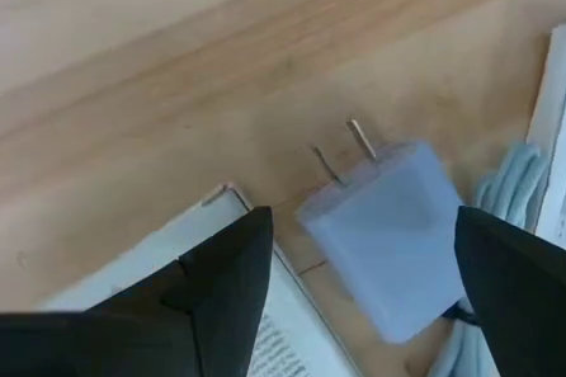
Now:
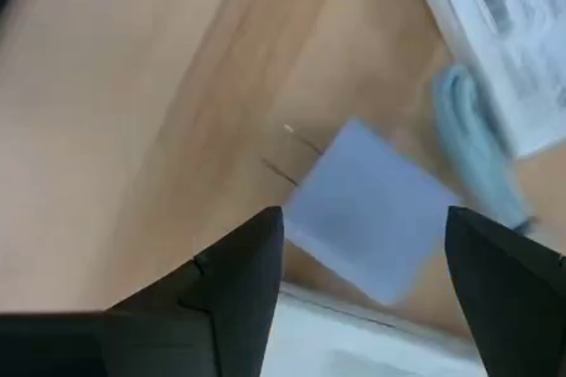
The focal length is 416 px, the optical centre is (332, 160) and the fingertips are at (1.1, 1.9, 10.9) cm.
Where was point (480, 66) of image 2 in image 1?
[552, 162]
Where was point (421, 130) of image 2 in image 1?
[461, 178]
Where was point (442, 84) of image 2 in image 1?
[519, 153]
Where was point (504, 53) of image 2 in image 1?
out of view
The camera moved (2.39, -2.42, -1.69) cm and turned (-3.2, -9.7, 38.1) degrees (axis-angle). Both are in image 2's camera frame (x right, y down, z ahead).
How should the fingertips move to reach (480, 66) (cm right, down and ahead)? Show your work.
Match in image 1: (552, 162)
Lens distortion: small
Corrected for the turn = (552, 162) rotated by (3.2, 9.7, -38.1) degrees = (589, -38)
Disparity in x = 589 - 480 = 109 px
Pixels from centre = 589 - 332 = 257 px
Depth = (focal length * move right - pixels from centre * move ahead) / disparity = (416 * 2.39 - 257 * (-1.69)) / 109 = (994.24 - (-434.33)) / 109 = 1428.57 / 109 = 13.1 cm
Right of the camera = (x - centre x) * depth / focal length = (480 - 332) * 13.1 / 416 = 4.7 cm
Down from the camera = (y - centre y) * depth / focal length = (66 - 160) * 13.1 / 416 = -3.0 cm
From the fingertips = (right, down, depth) - fingertips = (4.7, -3.0, 13.1) - (1.1, 1.9, 10.9) = (3.6, -4.9, 2.2) cm
Is that point where the fingertips would close? no
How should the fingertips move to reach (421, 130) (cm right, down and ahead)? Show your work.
Match in image 1: (461, 178)
Lens distortion: small
Corrected for the turn = (461, 178) rotated by (3.2, 9.7, -38.1) degrees = (513, 44)
Disparity in x = 513 - 421 = 92 px
Pixels from centre = 513 - 332 = 181 px
Depth = (focal length * move right - pixels from centre * move ahead) / disparity = (416 * 2.39 - 181 * (-1.69)) / 92 = (994.24 - (-305.89)) / 92 = 1300.13 / 92 = 14.1 cm
Right of the camera = (x - centre x) * depth / focal length = (421 - 332) * 14.1 / 416 = 3.0 cm
Down from the camera = (y - centre y) * depth / focal length = (130 - 160) * 14.1 / 416 = -1.0 cm
From the fingertips = (right, down, depth) - fingertips = (3.0, -1.0, 14.1) - (1.1, 1.9, 10.9) = (1.9, -2.9, 3.2) cm
Is that point where the fingertips would close? no
